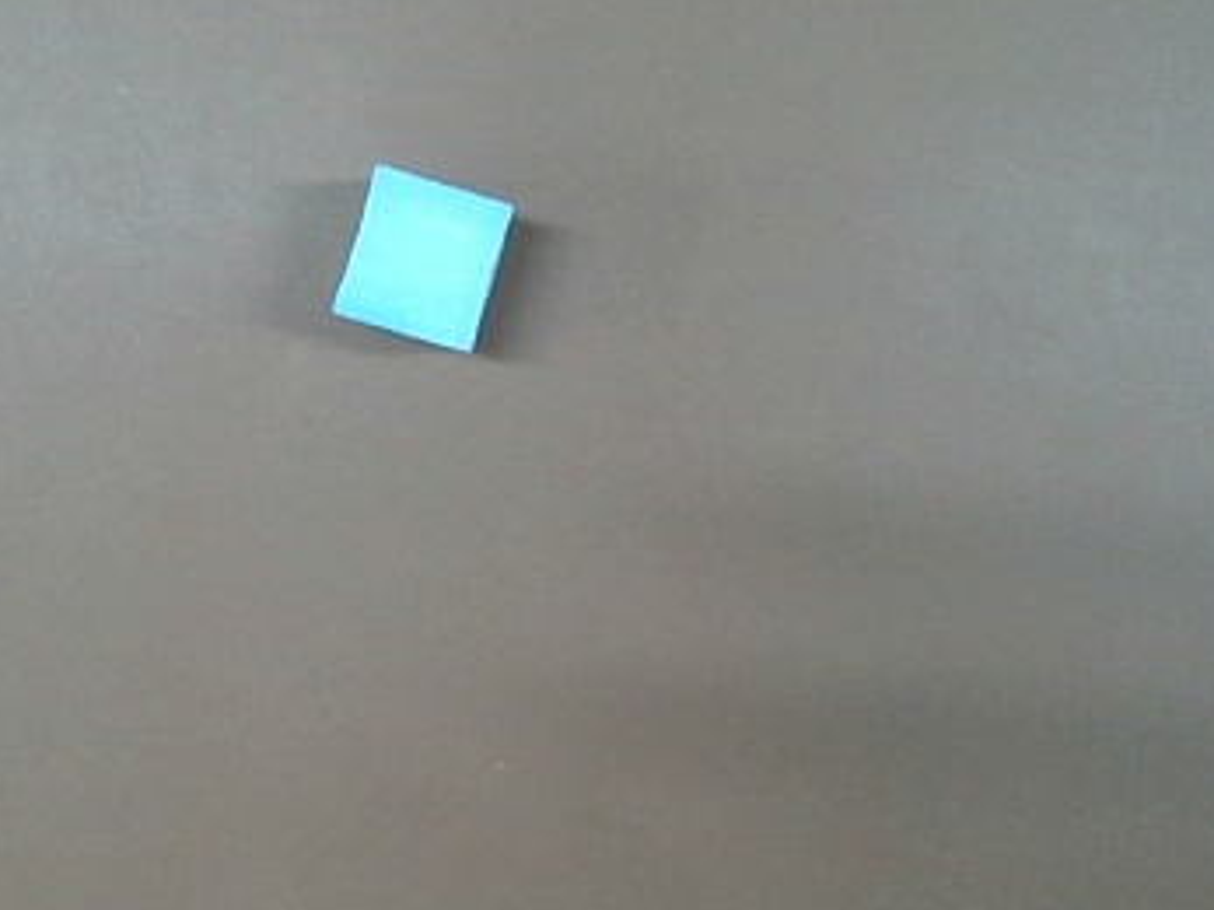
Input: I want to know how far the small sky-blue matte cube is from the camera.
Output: 53.6 cm
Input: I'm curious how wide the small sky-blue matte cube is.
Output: 5.4 cm
